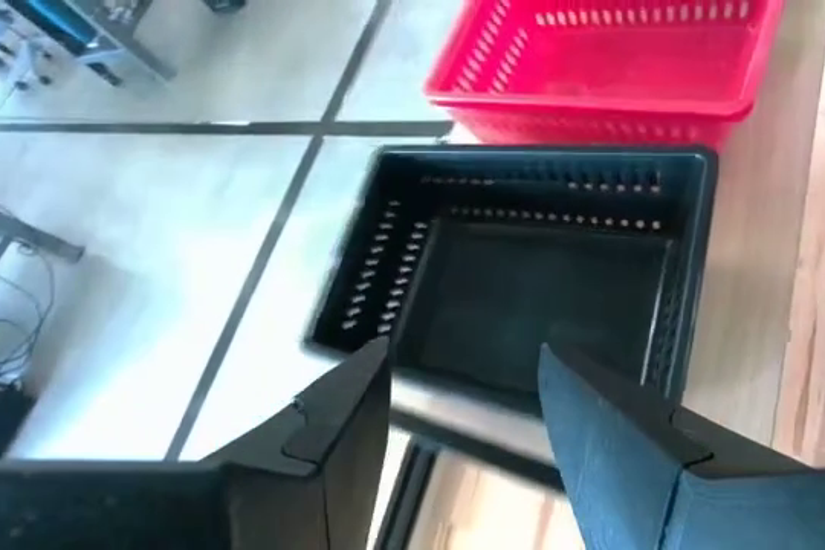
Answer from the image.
If the red basket at (564, 71) were pushed directly toward the centre of the photo, which way would it move in the image, right or left?
Answer:
Left
Would the red basket at (564, 71) survive a crop that discards the left half of the image?
Answer:
Yes
